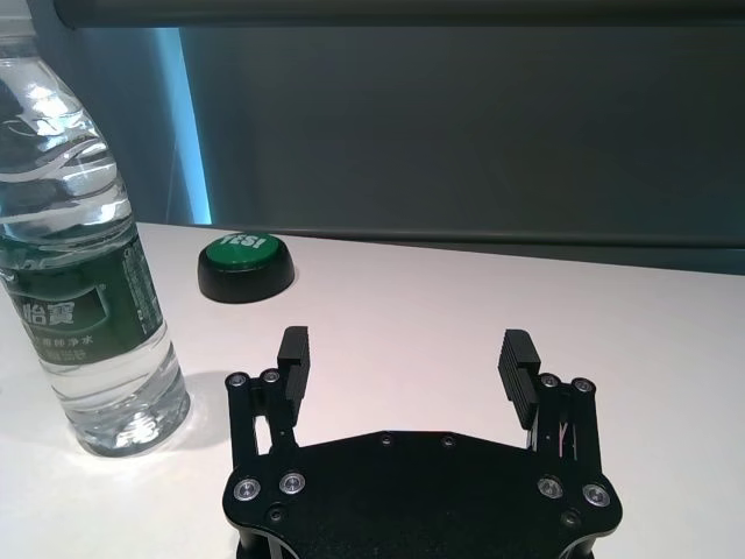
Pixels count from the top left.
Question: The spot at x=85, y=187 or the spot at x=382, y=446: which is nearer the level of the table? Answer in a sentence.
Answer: It's the spot at x=382, y=446.

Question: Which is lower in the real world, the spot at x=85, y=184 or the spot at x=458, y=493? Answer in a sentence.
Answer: It's the spot at x=458, y=493.

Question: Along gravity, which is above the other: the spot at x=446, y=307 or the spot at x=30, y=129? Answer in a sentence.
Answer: The spot at x=30, y=129 is higher.

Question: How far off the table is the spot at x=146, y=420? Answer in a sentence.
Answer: It's 18 mm up.

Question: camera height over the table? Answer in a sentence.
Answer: It's 216 mm up.

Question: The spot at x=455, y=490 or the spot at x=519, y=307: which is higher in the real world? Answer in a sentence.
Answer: It's the spot at x=455, y=490.

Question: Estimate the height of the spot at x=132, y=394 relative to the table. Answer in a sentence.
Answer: It's 39 mm up.

